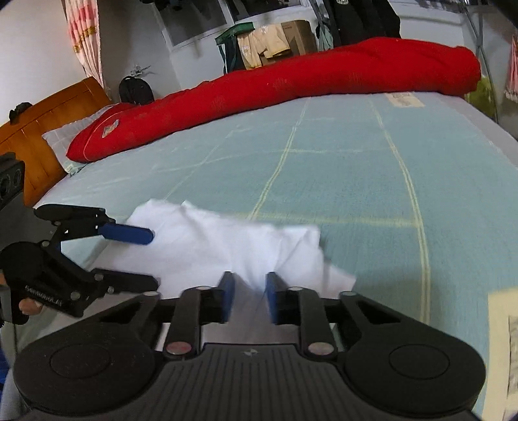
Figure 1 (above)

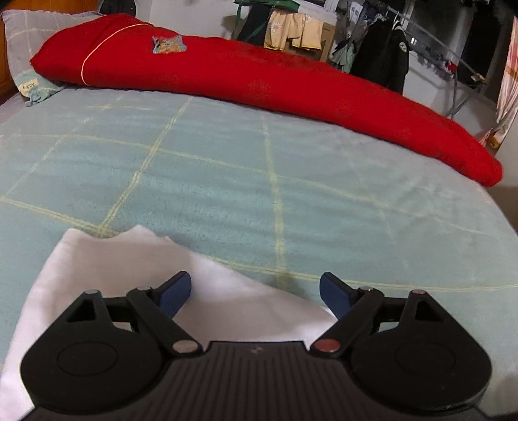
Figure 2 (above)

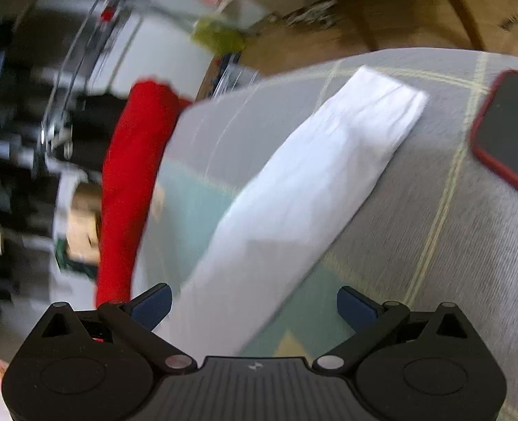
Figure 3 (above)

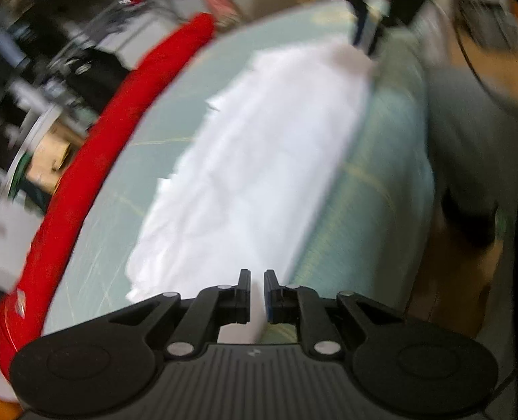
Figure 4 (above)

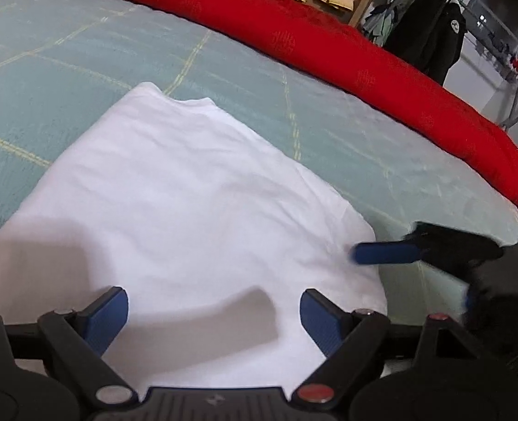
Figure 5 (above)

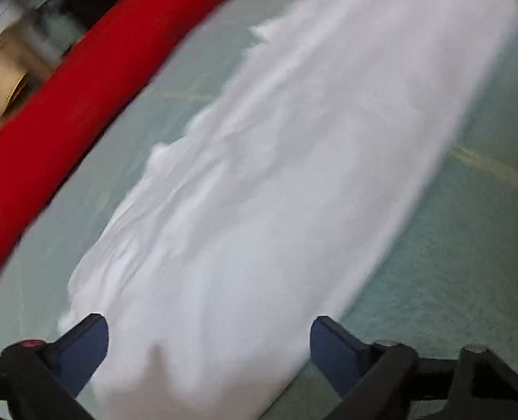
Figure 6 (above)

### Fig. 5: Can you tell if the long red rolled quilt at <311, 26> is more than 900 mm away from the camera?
nope

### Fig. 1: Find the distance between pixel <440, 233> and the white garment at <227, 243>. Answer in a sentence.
They're about 182 mm apart.

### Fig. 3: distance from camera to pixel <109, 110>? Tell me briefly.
1519 mm.

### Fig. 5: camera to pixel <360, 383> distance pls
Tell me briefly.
Approximately 66 mm.

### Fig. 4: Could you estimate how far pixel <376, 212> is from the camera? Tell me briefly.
Somewhere near 168 mm.

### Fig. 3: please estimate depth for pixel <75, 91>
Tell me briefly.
1584 mm.

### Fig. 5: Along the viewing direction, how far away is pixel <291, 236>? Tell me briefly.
About 232 mm from the camera.

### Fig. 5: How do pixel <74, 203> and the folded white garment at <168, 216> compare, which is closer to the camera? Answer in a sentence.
Pixel <74, 203> is in front.

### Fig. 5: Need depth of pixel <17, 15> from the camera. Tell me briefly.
Depth: 336 mm.

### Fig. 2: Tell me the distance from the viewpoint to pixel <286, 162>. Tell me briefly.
Estimated at 325 mm.

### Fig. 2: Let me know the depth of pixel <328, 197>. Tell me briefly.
Roughly 287 mm.

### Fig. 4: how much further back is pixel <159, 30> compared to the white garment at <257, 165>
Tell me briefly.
1783 mm farther.

